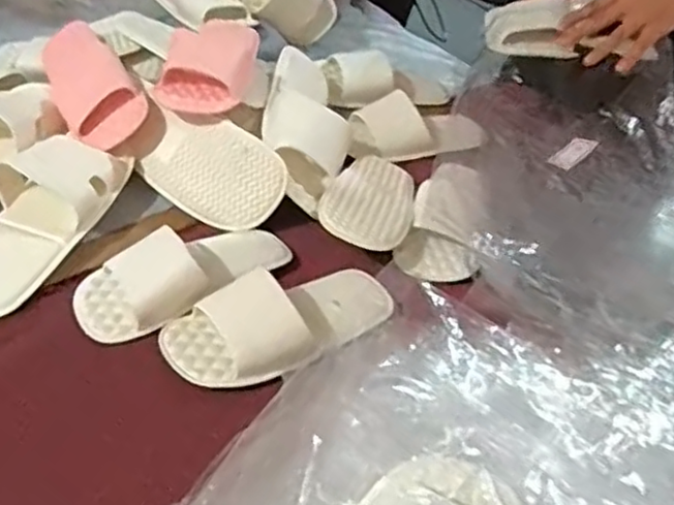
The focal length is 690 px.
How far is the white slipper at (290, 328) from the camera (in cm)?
67.9
